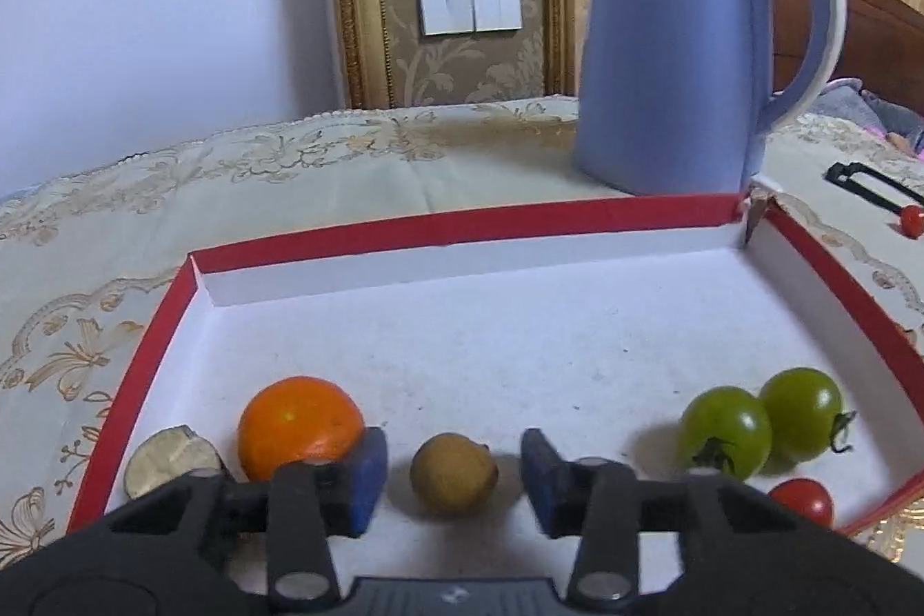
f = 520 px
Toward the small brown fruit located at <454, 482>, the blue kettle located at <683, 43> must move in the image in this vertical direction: down.
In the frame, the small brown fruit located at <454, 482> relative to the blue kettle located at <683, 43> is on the left.
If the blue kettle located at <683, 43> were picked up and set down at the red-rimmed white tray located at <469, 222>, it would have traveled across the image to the left.
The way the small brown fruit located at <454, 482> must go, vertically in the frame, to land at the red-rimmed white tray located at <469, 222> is up.
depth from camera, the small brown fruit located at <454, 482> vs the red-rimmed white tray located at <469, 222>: closer
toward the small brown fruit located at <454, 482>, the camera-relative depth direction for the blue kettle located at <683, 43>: closer
